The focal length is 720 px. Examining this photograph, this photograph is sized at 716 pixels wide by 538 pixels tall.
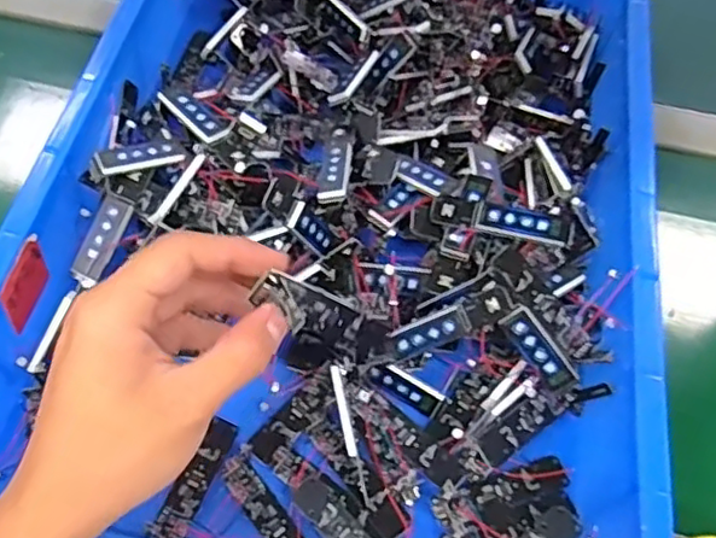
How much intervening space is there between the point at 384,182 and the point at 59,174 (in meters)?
0.201

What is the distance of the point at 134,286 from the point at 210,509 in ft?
0.556

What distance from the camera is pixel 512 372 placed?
1.416ft

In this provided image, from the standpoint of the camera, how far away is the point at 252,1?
1.881 ft

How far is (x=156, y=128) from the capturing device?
0.458m

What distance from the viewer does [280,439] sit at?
0.402 meters

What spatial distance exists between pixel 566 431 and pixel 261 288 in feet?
0.756

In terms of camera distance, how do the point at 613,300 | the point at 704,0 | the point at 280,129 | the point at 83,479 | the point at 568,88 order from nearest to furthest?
the point at 83,479 → the point at 613,300 → the point at 280,129 → the point at 568,88 → the point at 704,0

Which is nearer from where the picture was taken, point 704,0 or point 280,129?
point 280,129

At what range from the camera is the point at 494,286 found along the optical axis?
0.407 metres

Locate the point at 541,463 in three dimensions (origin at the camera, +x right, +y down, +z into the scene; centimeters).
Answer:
(10.3, 11.2, 41.6)

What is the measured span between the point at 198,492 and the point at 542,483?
192mm

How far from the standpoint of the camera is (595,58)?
0.581 m

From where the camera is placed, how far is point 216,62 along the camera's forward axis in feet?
1.844

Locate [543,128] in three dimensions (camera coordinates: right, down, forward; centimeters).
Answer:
(12.9, -9.8, 53.2)

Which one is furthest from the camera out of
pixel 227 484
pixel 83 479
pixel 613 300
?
pixel 613 300

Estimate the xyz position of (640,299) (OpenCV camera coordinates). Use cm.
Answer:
(15.4, 1.8, 41.5)

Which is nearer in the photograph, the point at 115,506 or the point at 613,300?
the point at 115,506

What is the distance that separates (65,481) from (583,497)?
0.282 metres

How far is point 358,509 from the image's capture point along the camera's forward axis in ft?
1.283

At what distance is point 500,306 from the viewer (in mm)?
408

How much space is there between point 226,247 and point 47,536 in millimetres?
127
